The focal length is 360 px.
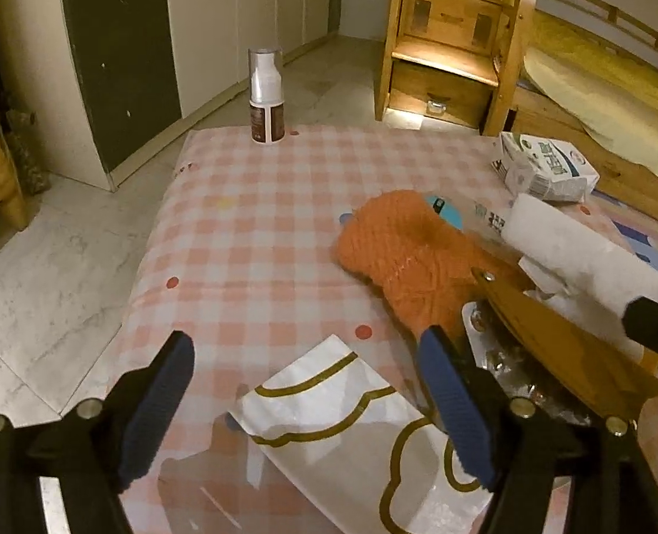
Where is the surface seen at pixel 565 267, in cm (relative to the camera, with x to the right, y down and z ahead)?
(11.8, 0.2, 15.2)

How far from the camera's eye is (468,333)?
15.8 cm

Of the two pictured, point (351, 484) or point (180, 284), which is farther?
point (180, 284)

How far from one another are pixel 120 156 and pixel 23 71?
17.07 inches

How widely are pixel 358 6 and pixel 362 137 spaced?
2.44 m

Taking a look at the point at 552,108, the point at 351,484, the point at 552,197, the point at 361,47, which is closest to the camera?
the point at 351,484

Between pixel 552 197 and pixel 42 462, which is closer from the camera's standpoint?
pixel 42 462

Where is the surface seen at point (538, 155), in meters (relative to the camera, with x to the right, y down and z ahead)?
(0.212, -0.108, 0.307)

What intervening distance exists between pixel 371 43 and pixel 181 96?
5.569ft

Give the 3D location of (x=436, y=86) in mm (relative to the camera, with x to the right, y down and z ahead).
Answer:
(428, -694, 1245)

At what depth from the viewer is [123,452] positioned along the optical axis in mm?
60

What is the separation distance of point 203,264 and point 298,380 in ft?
0.34

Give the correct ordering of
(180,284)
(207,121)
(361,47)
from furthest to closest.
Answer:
(361,47), (207,121), (180,284)

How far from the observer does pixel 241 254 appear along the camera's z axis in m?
0.23

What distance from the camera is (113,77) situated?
74.3 centimetres

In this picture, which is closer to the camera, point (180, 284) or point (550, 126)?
point (180, 284)

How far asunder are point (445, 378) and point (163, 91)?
3.851 feet

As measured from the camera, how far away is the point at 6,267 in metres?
0.69

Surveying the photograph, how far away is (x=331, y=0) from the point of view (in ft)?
6.32

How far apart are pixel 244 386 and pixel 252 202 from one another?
0.15m

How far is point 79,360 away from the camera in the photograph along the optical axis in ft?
1.89

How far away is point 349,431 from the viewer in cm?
15.2

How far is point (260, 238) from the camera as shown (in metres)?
0.24
